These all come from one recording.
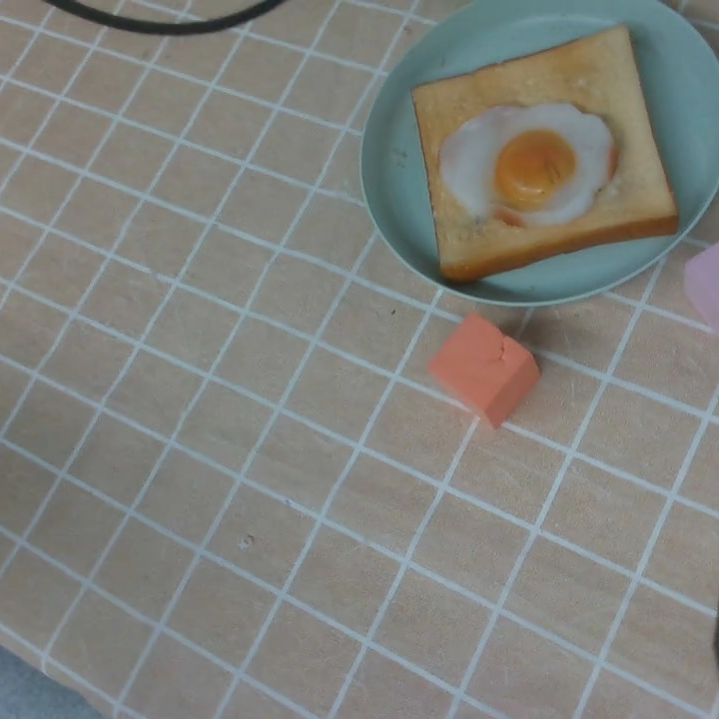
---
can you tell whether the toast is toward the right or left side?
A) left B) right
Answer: B)
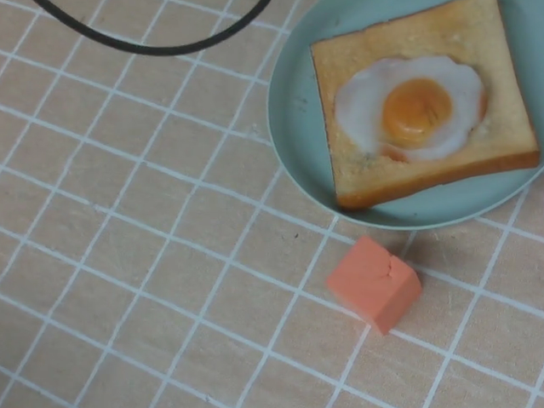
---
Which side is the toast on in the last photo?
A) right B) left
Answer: A)
